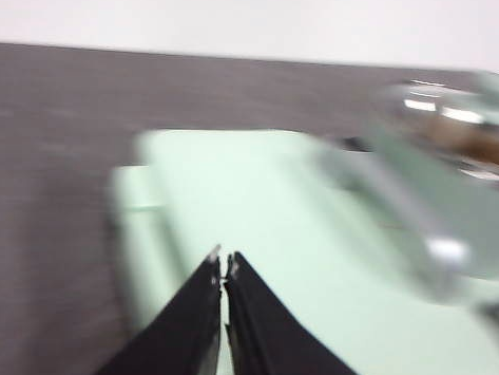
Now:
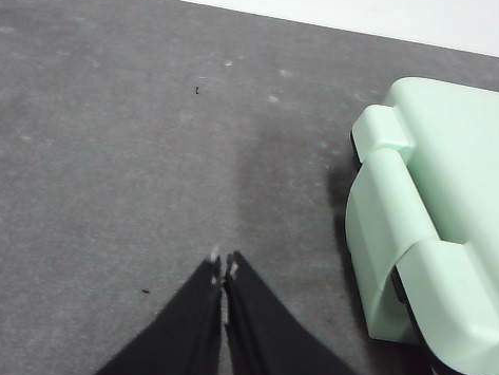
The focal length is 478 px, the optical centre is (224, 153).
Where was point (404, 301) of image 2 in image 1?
hidden
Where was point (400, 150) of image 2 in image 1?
[152, 210]
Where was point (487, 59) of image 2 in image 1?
[246, 63]
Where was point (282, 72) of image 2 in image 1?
[58, 113]
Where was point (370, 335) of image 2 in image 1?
hidden
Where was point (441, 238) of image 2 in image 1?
hidden
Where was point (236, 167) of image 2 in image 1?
[17, 237]
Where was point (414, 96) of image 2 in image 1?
[159, 153]
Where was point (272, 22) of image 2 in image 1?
[45, 52]
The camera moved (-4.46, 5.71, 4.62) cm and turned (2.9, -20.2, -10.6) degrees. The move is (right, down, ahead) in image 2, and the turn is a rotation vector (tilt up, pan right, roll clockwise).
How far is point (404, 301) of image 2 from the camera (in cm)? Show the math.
Match in image 1: hidden, so can't triangulate
Estimated depth: about 20.3 cm
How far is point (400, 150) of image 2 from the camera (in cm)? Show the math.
Match in image 1: (152, 210)
Lens distortion: small
With the camera's turn undone = (152, 210) rotated by (-2.9, 20.2, 10.6) degrees = (310, 237)
Disparity in x = 310 - 400 = -90 px
Pixels from centre = 310 - 224 = 86 px
Depth = (focal length * move right - pixels from centre * move ahead) / disparity = (478 * (-4.46) - 86 * 4.62) / (-90) = (-2131.88 - 397.32) / (-90) = -2529.2 / (-90) = 28.1 cm
